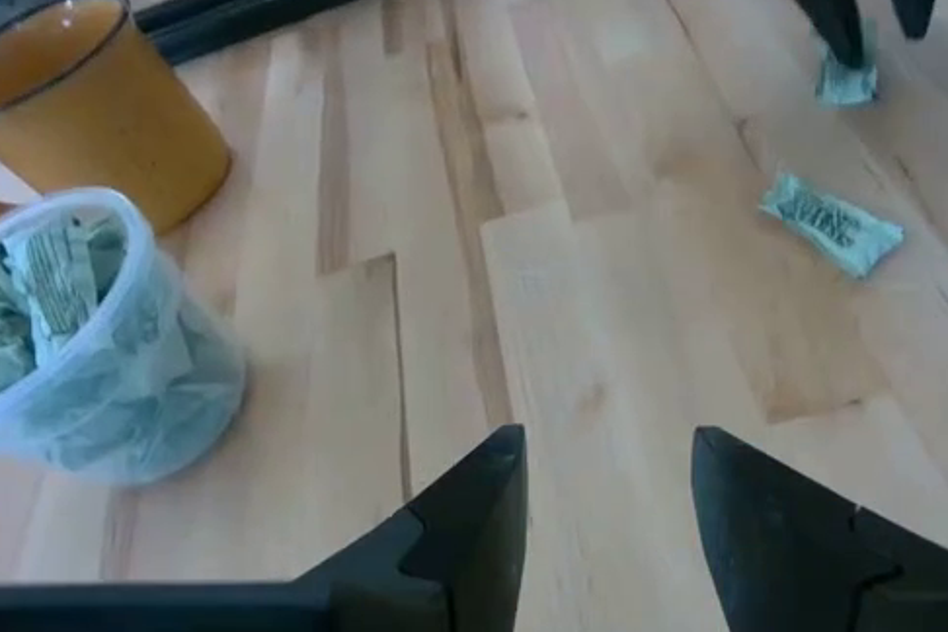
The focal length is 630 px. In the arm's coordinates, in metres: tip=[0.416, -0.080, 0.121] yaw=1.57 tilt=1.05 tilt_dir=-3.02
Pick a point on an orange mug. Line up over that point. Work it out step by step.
Orange mug: pixel (65, 100)
Where the gripper would land: (665, 628)
Offset right in the image ≈ -0.248 m
Offset up in the image ≈ 0.224 m
Image right, in the arm's axes = (cos(yaw), sin(yaw)) = (cos(1.57), sin(1.57)) = (0.001, 1.000)
Image up, in the arm's axes = (-sin(yaw), cos(yaw)) = (-1.000, 0.001)
Move = offset right · image right + offset up · image up = -0.248 · (0.001, 1.000) + 0.224 · (-1.000, 0.001) = (-0.224, -0.248) m
Goal = tip + move = (0.416, -0.080) + (-0.224, -0.248) = (0.192, -0.328) m
Length of the move = √((-0.224)² + (-0.248)²) = 0.334 m
Lined up already (within 0.02 m)? 0.334 ≥ 0.02, so no
